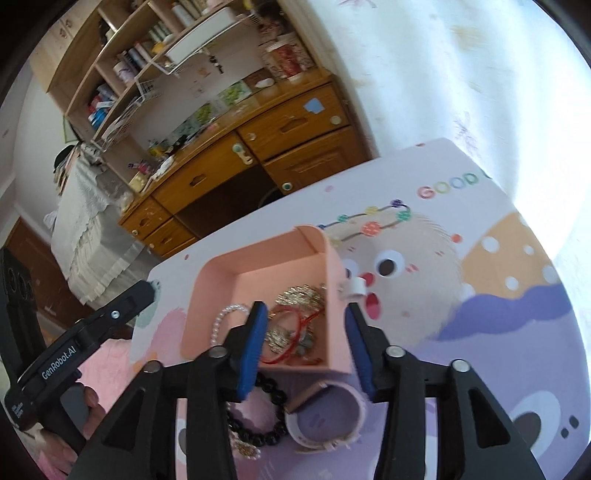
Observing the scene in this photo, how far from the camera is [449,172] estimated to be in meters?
0.230

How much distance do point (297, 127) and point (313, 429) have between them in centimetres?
74.2

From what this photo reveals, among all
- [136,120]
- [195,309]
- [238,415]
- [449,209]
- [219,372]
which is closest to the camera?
[219,372]

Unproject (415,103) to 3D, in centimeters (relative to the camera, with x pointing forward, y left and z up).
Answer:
(27.8, -17.9, 24.6)

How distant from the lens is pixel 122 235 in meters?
0.990

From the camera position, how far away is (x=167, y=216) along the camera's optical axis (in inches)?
35.51

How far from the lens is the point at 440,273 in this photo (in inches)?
7.01

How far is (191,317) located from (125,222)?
106.1cm

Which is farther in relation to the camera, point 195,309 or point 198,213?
point 198,213

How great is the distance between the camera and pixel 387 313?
18.4 cm

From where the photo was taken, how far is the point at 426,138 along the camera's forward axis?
0.323 m

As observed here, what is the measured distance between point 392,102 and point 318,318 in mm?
342

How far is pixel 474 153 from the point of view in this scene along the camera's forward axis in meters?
0.212

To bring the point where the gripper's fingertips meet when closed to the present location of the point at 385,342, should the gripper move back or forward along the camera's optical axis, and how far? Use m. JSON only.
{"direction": "back", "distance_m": 0.047}

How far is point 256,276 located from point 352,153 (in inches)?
24.58

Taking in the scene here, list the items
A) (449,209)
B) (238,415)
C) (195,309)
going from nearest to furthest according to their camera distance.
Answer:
(238,415), (449,209), (195,309)

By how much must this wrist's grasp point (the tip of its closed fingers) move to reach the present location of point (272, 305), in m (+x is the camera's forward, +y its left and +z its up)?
(0.114, 0.037, -0.020)

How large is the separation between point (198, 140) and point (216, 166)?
0.526ft

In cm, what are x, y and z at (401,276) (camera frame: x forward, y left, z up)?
(19.6, -8.9, -2.0)

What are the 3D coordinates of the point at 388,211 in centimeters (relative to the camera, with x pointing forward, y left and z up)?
(24.3, -9.4, 4.8)

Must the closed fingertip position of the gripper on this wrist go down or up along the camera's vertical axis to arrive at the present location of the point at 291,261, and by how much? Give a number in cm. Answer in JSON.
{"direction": "up", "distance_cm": 2.8}

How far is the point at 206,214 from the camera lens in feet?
3.594

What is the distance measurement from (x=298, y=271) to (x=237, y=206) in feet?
3.779

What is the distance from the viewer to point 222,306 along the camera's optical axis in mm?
275

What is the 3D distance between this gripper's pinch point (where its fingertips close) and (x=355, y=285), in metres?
0.064

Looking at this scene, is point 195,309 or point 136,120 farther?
point 136,120

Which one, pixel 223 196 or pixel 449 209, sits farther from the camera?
pixel 223 196
